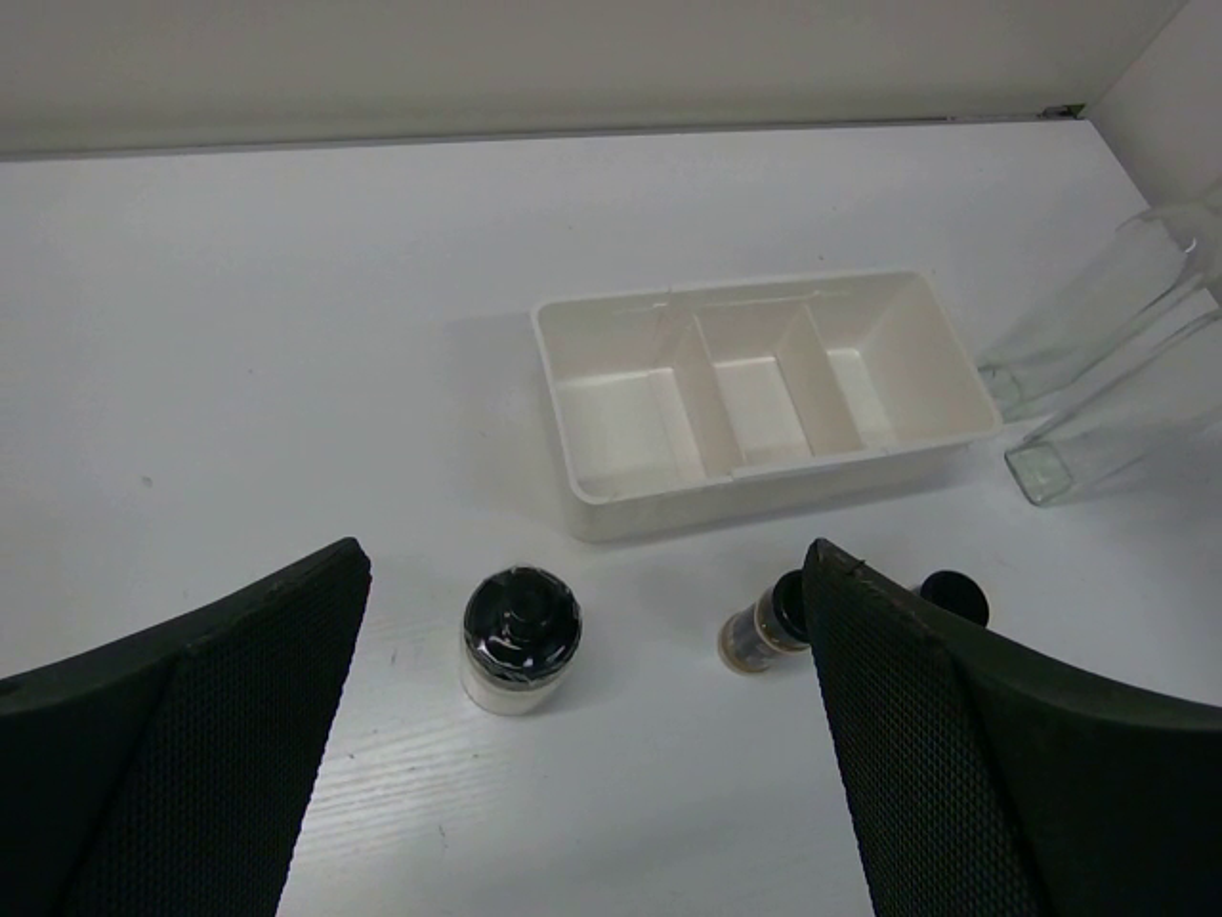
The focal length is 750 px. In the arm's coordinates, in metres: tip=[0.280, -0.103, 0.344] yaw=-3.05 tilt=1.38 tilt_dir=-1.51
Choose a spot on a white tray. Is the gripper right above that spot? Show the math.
White tray: at (711, 402)
Where the gripper would land: (493, 758)
Error right in the image: about 0.126 m
Error up in the image: about 0.227 m
Image right, in the arm's axes = (cos(yaw), sin(yaw)) = (cos(-3.05), sin(-3.05)) = (-0.996, -0.091)
Image up, in the arm's axes = (-sin(yaw), cos(yaw)) = (0.091, -0.996)
Move = error right * image right + error up * image up = 0.126 * (-0.996, -0.091) + 0.227 * (0.091, -0.996) = (-0.105, -0.238) m
Goal = tip + move = (0.280, -0.103) + (-0.105, -0.238) = (0.175, -0.341) m
Length of the move = sqrt((-0.105)^2 + (-0.238)^2) = 0.260 m
Lined up (within 0.02 m)? 0.260 >= 0.02, so no
